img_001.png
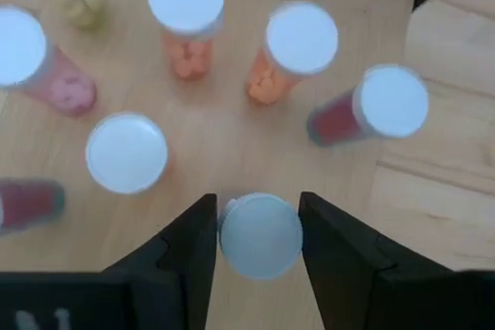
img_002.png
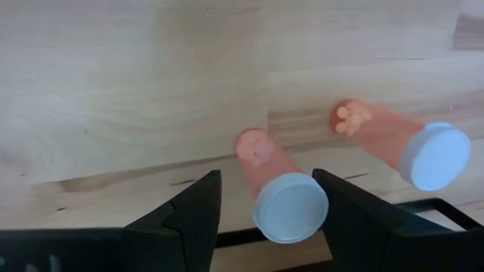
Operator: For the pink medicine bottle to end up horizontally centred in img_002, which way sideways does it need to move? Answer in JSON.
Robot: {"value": "left"}
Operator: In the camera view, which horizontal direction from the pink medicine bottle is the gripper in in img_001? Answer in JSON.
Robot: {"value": "right"}
